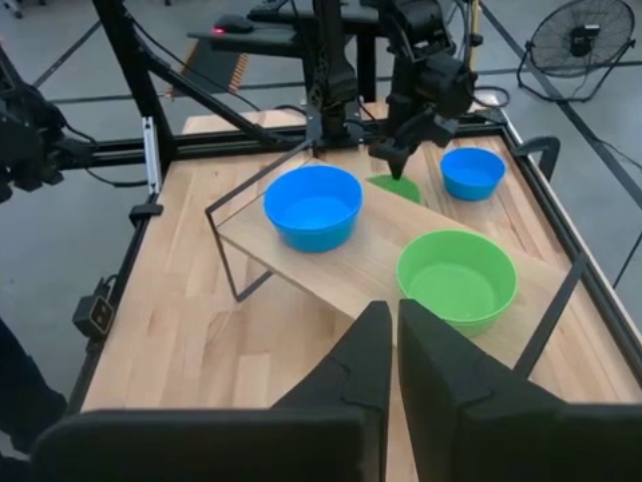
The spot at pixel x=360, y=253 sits 529 mm from the camera.
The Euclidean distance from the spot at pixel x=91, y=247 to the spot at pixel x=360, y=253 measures 1848 mm.
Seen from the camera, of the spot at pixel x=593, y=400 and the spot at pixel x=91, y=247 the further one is the spot at pixel x=91, y=247.
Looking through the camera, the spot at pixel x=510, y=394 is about 60 mm away.
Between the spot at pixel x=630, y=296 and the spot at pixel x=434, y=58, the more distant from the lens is the spot at pixel x=630, y=296.
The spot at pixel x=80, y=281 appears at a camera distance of 1889 mm.
